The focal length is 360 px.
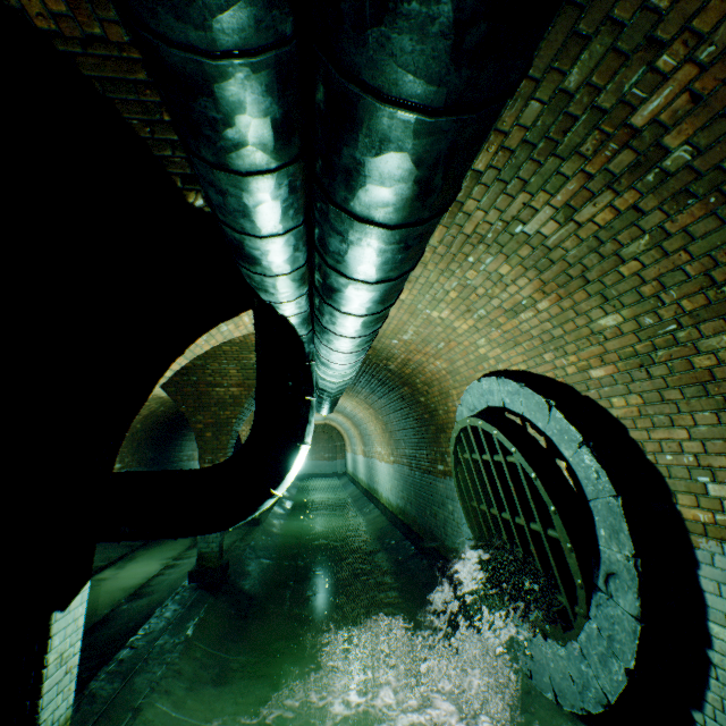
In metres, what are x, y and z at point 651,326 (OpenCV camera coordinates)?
(1.99, -0.25, 2.50)

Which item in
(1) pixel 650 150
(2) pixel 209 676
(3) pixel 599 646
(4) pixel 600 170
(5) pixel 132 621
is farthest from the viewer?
(5) pixel 132 621

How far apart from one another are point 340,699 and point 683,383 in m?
5.08

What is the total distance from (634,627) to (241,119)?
13.2 feet

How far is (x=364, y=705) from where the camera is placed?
434 cm

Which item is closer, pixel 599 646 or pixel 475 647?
pixel 599 646

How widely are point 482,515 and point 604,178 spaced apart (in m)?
4.35

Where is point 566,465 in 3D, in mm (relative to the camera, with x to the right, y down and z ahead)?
(1898, 957, 3383)

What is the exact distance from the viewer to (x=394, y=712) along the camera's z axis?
13.8 feet

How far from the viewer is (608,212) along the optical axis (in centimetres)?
222

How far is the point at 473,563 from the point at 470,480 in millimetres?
1397

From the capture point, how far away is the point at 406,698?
444 cm

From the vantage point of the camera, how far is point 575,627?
11.1 ft

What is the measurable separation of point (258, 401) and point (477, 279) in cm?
249

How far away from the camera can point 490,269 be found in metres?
3.26

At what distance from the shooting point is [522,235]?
2.74 meters

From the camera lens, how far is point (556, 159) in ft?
6.96

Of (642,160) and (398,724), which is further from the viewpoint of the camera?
(398,724)

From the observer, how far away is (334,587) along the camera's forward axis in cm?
794

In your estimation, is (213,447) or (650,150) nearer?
(650,150)

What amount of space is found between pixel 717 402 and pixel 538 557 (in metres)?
2.41

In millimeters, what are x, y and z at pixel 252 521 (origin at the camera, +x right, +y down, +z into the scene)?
(-3651, 5224, 11984)

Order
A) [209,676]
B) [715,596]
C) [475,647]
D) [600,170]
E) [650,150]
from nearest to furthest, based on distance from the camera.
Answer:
[650,150]
[600,170]
[715,596]
[209,676]
[475,647]
